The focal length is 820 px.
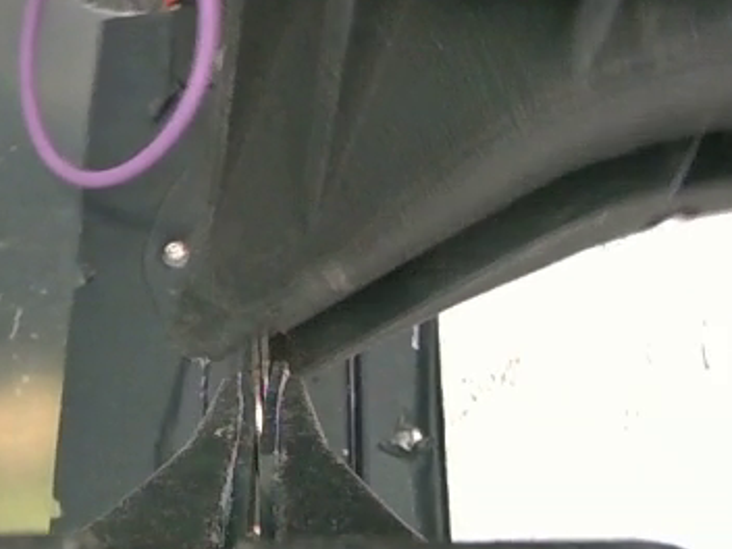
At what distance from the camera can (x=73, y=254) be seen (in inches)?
14.32

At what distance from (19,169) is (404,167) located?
1.057 ft

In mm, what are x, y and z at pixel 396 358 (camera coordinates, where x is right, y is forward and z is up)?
(12, 336, -35)

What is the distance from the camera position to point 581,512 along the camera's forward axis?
0.305 meters

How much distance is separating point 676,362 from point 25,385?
26.8 centimetres

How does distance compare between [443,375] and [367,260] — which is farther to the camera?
[443,375]

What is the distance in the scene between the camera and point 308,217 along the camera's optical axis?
0.124 metres

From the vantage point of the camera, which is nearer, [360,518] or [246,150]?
[360,518]

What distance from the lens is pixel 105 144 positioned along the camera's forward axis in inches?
15.03

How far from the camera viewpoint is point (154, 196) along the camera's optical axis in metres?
0.369

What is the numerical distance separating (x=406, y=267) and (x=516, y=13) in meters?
0.056

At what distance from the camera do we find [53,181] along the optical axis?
0.379 metres

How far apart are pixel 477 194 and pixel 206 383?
24.4 cm

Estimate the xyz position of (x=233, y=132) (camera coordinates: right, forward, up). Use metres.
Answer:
(-0.022, 0.134, 0.023)

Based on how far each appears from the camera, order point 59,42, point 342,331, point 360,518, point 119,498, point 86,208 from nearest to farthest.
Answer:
point 360,518
point 342,331
point 119,498
point 86,208
point 59,42

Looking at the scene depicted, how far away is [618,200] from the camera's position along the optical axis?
0.132m

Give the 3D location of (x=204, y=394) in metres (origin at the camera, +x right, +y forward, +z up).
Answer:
(-0.067, 0.333, -0.049)

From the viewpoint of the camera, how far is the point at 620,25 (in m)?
0.093

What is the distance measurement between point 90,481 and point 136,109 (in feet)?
0.577

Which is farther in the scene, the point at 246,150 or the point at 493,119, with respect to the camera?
the point at 246,150

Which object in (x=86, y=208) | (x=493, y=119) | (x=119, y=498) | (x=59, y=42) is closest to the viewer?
(x=493, y=119)

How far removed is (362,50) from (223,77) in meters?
0.027

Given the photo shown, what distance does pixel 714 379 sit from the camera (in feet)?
1.043
